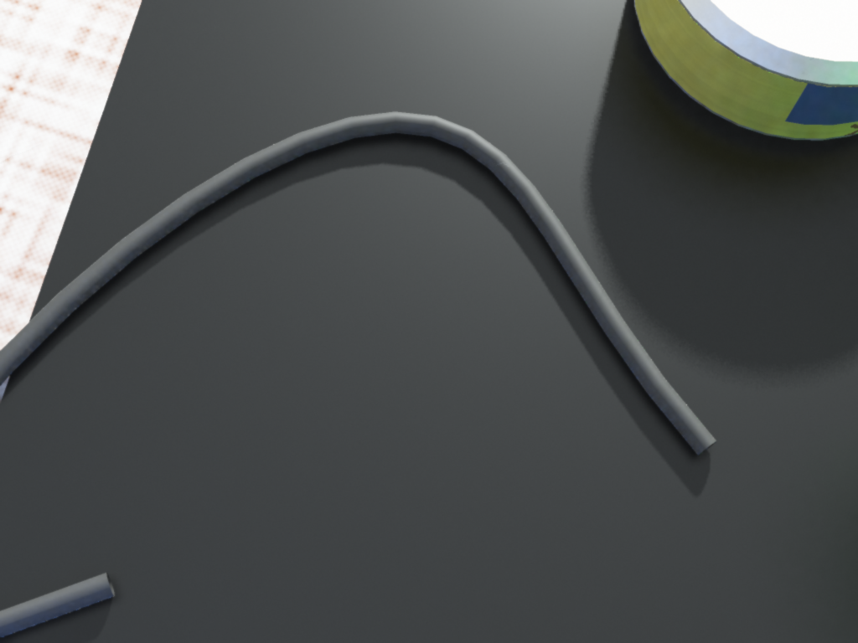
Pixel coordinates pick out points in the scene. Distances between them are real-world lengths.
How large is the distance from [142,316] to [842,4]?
0.18m

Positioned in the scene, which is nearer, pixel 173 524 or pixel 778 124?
pixel 173 524

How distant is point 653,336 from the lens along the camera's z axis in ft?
1.06

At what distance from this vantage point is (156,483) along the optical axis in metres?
0.30

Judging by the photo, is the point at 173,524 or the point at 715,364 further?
the point at 715,364

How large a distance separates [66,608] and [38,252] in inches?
3.52

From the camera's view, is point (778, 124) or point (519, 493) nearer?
point (519, 493)

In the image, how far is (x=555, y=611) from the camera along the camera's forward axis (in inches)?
11.68

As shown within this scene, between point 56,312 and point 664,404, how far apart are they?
0.14 metres

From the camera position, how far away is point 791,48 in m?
0.31

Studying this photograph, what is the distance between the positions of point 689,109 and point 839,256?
2.14 inches

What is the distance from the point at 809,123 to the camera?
33.2 cm

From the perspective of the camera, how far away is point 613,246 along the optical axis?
0.33 m

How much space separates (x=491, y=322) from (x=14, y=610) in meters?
0.13

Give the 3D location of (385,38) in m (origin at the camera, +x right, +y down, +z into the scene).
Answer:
(-0.012, -0.075, 0.349)

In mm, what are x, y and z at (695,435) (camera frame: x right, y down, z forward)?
(62, 27, 308)

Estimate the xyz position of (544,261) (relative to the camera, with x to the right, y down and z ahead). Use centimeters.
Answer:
(2.9, -1.5, 32.8)

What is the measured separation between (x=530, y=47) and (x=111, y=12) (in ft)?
0.36

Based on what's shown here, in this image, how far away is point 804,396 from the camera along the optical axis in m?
0.32

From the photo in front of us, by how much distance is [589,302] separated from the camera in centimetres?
32.0

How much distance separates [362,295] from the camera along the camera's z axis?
1.057ft
